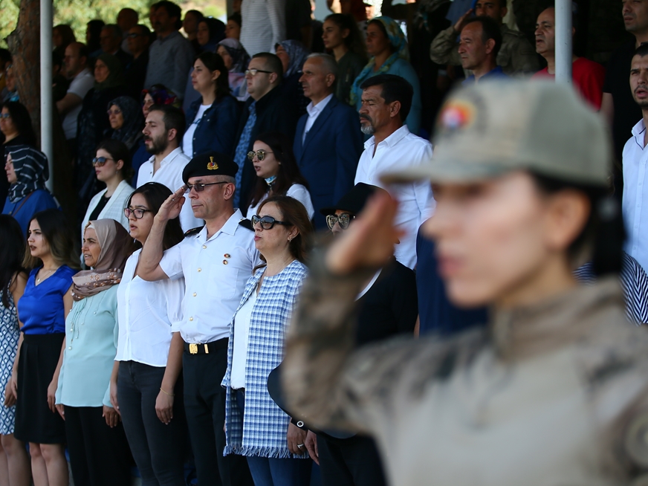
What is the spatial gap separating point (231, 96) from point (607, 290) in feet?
38.1

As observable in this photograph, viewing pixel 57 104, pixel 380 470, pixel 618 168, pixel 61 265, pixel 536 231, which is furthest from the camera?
pixel 57 104

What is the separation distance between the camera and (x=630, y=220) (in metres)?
8.77

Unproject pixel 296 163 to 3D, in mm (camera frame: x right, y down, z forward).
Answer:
(-159, -456, 11355)

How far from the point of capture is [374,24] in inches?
544

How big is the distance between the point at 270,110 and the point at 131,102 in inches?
110

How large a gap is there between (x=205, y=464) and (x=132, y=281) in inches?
49.6

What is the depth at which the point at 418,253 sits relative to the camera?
26.5 feet

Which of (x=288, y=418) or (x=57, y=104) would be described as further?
(x=57, y=104)

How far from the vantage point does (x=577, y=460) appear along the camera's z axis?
254 cm

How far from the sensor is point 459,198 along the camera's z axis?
2.70 meters

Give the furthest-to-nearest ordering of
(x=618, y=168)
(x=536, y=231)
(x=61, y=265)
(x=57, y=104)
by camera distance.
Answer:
(x=57, y=104) → (x=61, y=265) → (x=618, y=168) → (x=536, y=231)

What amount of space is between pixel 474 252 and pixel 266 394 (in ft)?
20.4

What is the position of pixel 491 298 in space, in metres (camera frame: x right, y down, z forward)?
(0.23, 0.07, 2.69)

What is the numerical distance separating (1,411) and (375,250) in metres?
9.64

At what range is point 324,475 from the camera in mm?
8370

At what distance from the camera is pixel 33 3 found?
1617cm

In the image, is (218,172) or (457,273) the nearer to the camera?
(457,273)

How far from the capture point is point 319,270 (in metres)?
2.93

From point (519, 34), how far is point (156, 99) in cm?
410

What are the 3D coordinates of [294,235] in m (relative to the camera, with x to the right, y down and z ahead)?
(-0.13, -0.04, 8.98)

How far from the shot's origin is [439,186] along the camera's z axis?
282 cm

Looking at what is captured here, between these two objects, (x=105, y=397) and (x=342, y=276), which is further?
(x=105, y=397)
